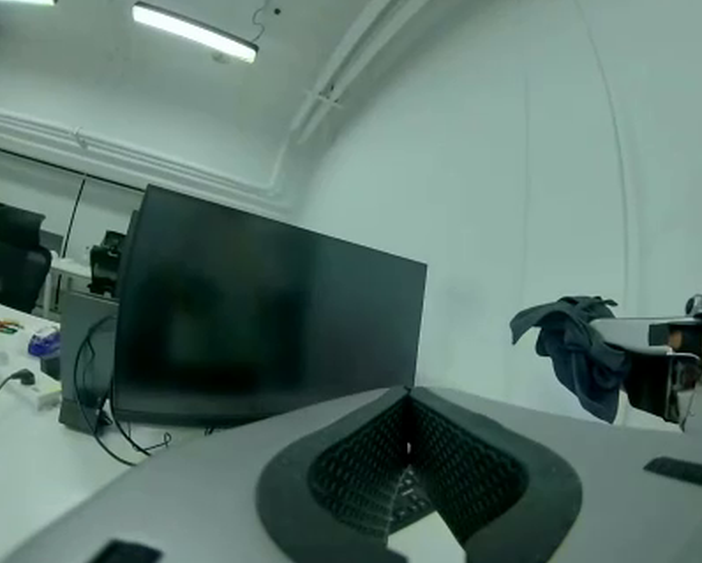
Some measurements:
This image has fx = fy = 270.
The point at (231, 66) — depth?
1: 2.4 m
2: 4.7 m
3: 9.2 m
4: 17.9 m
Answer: 1
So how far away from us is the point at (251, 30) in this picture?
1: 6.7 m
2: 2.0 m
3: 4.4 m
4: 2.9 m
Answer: 2
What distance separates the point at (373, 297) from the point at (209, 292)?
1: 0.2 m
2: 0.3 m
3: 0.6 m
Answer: 2
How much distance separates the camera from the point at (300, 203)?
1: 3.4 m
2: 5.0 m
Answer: 1
